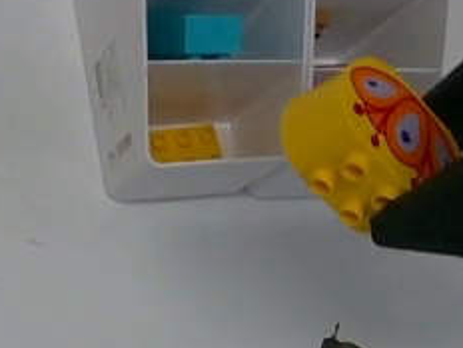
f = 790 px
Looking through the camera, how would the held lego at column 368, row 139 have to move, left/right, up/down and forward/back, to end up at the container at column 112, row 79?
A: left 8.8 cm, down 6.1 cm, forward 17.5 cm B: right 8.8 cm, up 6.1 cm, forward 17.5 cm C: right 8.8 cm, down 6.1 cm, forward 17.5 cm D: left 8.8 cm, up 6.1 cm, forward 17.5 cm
D
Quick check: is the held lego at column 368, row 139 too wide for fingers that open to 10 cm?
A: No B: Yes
A
